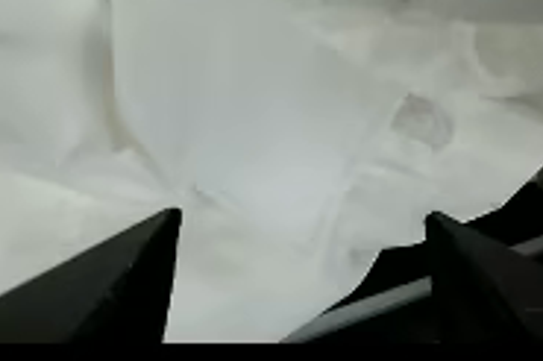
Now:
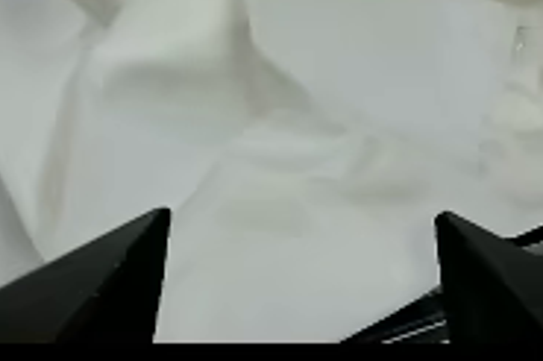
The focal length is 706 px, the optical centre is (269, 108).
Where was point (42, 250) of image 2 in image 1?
out of view
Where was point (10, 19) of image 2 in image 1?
out of view
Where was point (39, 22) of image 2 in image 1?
out of view
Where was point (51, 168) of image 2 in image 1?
out of view
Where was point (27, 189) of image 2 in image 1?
out of view
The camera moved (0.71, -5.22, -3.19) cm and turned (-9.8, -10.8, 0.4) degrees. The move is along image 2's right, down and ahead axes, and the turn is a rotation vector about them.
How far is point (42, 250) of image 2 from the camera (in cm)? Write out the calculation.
Match in image 1: out of view, so can't triangulate
Depth ≈ 30.1 cm
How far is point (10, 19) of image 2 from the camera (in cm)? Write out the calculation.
Match in image 1: out of view, so can't triangulate
Depth ≈ 27.2 cm
